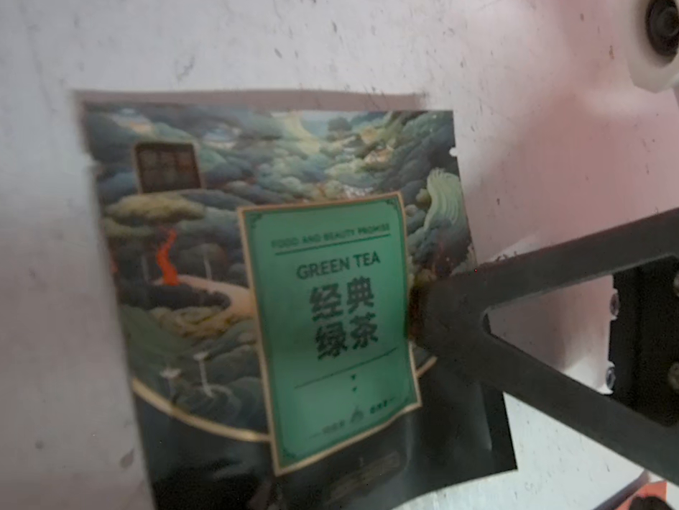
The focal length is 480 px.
In this picture, how far from the camera is the point at (446, 57)? A rough figure will do. Answer: approximately 0.14 m
quick q: the point at (347, 434) farther from cam than the point at (508, 478)? Answer: no
The point at (65, 186) is how far from the camera? A rough figure will do. Answer: approximately 0.09 m
From where this photo was taken, how far away is the point at (174, 163)? A rough figure will do. Answer: approximately 0.10 m
Estimate the true distance between the point at (347, 434) and the point at (65, 186). A rough figure will do. Answer: approximately 0.07 m
